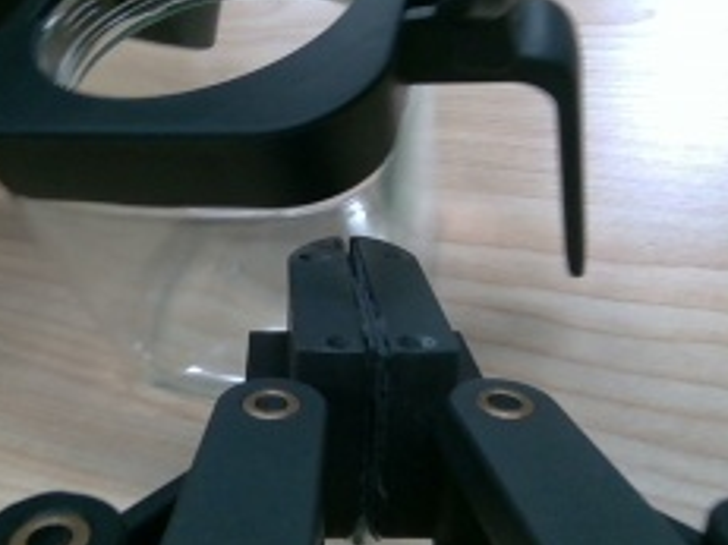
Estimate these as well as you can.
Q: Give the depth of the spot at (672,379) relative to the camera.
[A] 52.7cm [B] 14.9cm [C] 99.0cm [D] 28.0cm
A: [B] 14.9cm
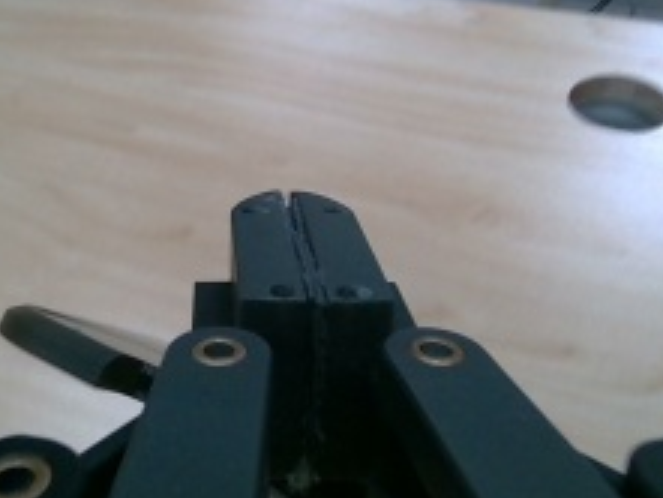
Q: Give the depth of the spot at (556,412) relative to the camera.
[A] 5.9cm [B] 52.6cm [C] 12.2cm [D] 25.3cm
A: [D] 25.3cm
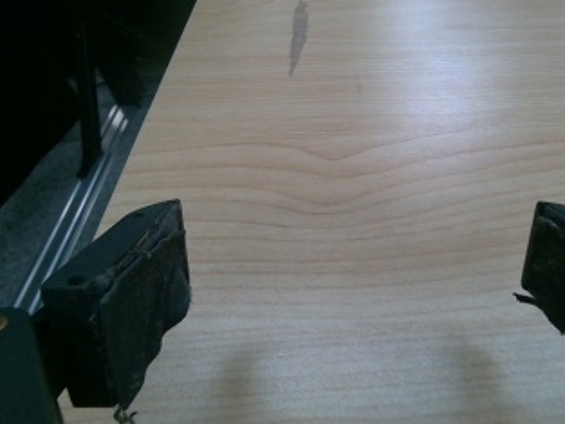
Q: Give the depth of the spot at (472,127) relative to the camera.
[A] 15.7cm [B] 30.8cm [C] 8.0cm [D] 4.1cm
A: [A] 15.7cm
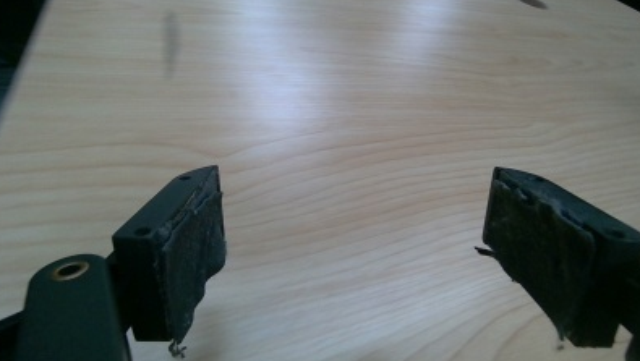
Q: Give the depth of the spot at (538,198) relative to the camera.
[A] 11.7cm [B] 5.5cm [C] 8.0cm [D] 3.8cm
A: [C] 8.0cm
